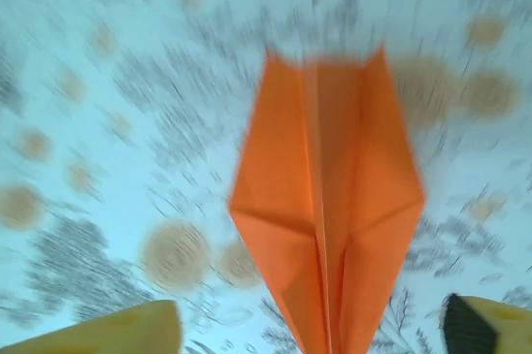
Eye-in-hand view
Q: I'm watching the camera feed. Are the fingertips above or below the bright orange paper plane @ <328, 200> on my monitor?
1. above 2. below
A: 2
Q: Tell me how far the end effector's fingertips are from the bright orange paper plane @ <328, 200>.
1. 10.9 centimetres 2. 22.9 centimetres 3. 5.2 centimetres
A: 1
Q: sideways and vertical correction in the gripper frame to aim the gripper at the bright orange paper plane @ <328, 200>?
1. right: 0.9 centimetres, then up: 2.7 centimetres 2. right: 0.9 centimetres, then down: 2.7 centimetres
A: 2
